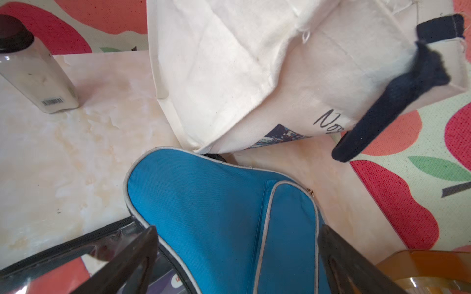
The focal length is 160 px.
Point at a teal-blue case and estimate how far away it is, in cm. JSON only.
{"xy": [216, 208], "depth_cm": 19.2}
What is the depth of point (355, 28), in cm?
9.4
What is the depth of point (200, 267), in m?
0.16
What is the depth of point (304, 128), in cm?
16.6
